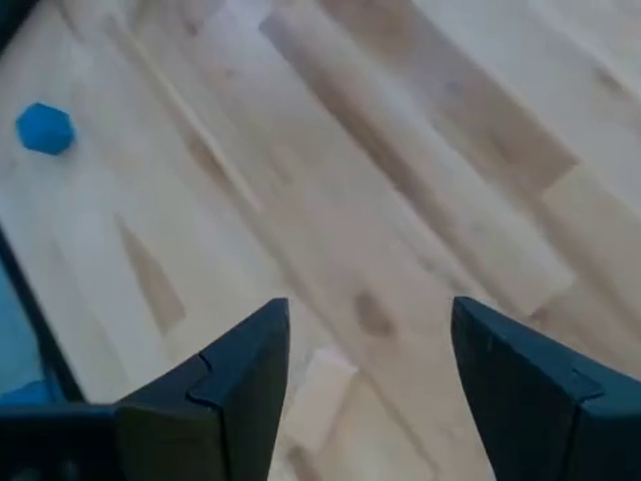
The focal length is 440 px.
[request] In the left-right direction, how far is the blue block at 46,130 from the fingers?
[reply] Left: 26 centimetres
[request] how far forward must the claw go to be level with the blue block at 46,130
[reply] 29 centimetres
